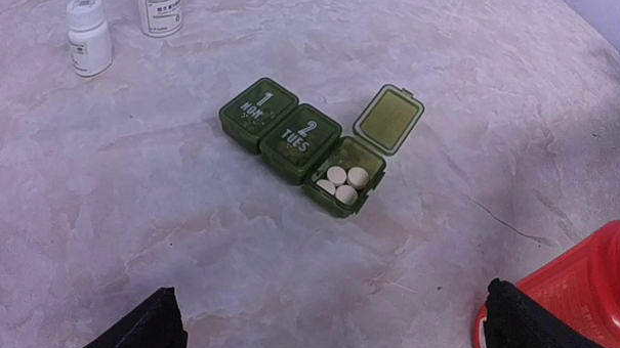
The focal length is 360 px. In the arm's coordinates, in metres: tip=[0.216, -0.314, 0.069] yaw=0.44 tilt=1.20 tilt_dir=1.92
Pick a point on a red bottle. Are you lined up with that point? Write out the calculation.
Red bottle: pixel (597, 288)
Where the gripper would land if lowered vertically: (302, 341)
Error right in the picture: about 0.087 m
Error up in the picture: about -0.005 m, after correcting for the viewing angle (in raw pixels, the point is above the landing spot)
Picture right, in the arm's axes = (cos(yaw), sin(yaw)) = (cos(0.44), sin(0.44)) = (0.905, 0.426)
Picture up, in the arm's axes = (-sin(yaw), cos(yaw)) = (-0.426, 0.905)
Move = error right * picture right + error up * picture up = 0.087 * (0.905, 0.426) + (-0.005) * (-0.426, 0.905) = (0.081, 0.033) m
New position = tip + move = (0.216, -0.314) + (0.081, 0.033) = (0.297, -0.281) m
Distance to move = sqrt(0.081^2 + 0.033^2) = 0.087 m
Lined up (within 0.02 m)? 0.087 >= 0.02, so no
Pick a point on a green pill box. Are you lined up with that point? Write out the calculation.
Green pill box: pixel (299, 140)
Where the gripper would land if lowered vertically: (302, 341)
Error right in the picture: about -0.008 m
Error up in the picture: about 0.094 m
Picture right, in the arm's axes = (cos(yaw), sin(yaw)) = (cos(0.44), sin(0.44)) = (0.905, 0.426)
Picture up, in the arm's axes = (-sin(yaw), cos(yaw)) = (-0.426, 0.905)
Move = error right * picture right + error up * picture up = -0.008 * (0.905, 0.426) + 0.094 * (-0.426, 0.905) = (-0.047, 0.082) m
New position = tip + move = (0.216, -0.314) + (-0.047, 0.082) = (0.169, -0.232) m
Distance to move = sqrt((-0.047)^2 + 0.082^2) = 0.095 m
Lined up (within 0.02 m)? 0.095 >= 0.02, so no
